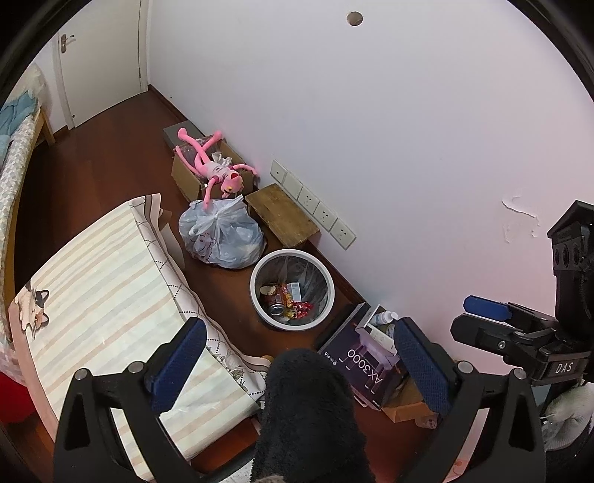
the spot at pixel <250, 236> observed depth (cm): 92
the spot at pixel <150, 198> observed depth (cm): 53
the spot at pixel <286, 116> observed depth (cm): 67
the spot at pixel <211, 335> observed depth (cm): 39
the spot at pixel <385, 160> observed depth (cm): 53
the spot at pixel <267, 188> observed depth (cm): 89
